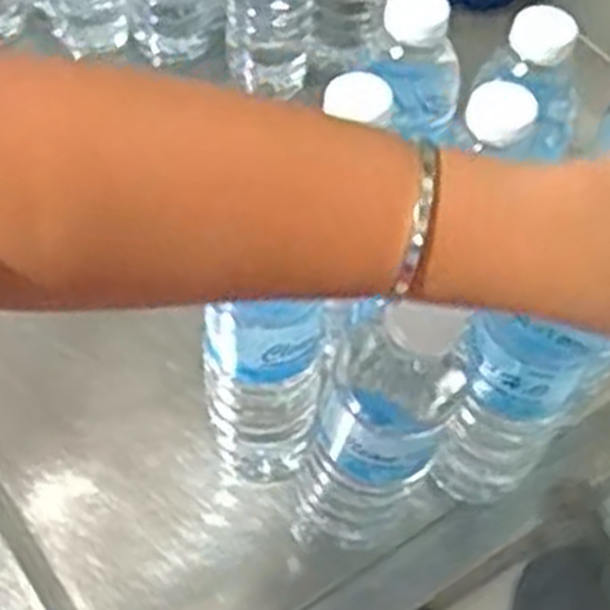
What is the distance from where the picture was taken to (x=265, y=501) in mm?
602

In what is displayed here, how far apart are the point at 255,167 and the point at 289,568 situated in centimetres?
32.0

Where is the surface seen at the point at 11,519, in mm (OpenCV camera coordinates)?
(-162, 119, 580)

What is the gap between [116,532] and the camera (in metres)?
0.591

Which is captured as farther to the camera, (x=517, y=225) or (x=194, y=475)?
(x=194, y=475)

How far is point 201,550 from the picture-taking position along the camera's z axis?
588mm

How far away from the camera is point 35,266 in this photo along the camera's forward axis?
0.305 m

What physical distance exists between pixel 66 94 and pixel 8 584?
0.333 metres

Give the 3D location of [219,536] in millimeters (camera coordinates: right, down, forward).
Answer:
(-48, 129, 593)

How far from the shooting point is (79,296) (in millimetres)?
324

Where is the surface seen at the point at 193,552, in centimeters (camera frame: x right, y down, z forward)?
(-6.2, 13.7, 58.7)

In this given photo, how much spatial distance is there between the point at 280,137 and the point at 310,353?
0.702 feet

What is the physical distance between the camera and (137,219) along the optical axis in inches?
11.96

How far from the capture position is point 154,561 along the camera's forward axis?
582 millimetres

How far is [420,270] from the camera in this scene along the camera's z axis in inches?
13.09

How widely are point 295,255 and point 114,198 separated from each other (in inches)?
2.28

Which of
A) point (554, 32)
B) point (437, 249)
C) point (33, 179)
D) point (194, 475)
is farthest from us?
point (194, 475)

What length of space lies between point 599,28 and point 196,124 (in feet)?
2.132

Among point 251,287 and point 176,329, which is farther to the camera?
point 176,329

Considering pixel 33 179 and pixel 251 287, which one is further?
pixel 251 287

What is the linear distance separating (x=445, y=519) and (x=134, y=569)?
0.576 ft

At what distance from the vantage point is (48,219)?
0.964 feet

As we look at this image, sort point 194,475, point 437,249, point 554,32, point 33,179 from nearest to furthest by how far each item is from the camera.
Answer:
point 33,179 → point 437,249 → point 554,32 → point 194,475
